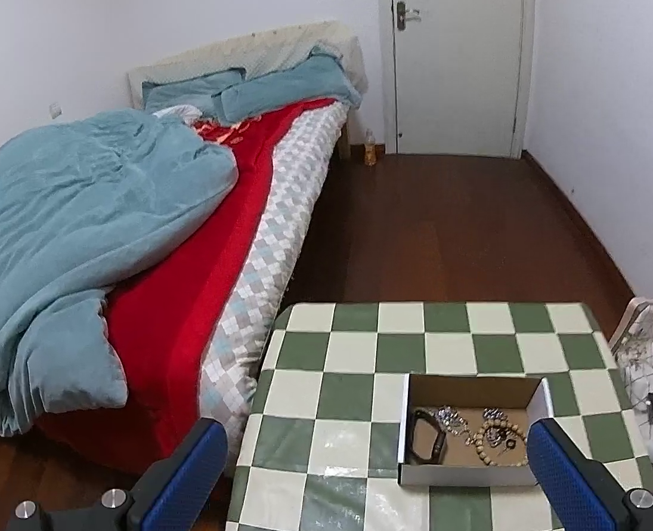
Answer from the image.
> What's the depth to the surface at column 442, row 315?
It's 58.9 cm away.
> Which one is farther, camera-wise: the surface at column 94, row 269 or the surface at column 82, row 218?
The surface at column 82, row 218 is further away.
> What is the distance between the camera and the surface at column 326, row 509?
36.2 cm or so.
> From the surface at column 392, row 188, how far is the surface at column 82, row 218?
Around 162.1 cm, point to point.
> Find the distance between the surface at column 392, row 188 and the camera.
The surface at column 392, row 188 sits about 199.2 cm away.
